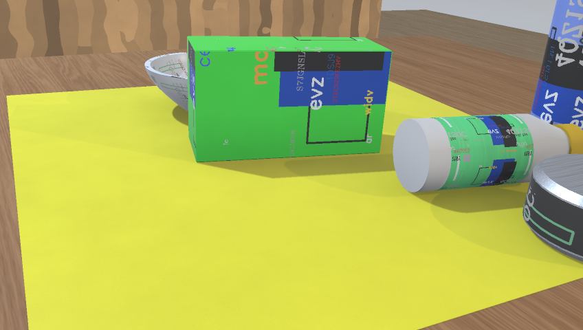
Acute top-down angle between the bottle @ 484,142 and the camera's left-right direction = 17°
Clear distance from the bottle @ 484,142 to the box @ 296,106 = 0.04 m
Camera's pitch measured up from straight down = 67°
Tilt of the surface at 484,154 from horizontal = 72°
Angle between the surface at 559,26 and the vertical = 0°
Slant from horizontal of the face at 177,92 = 53°
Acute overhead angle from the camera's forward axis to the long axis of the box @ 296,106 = 73°
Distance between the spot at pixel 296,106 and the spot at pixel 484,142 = 0.13 m
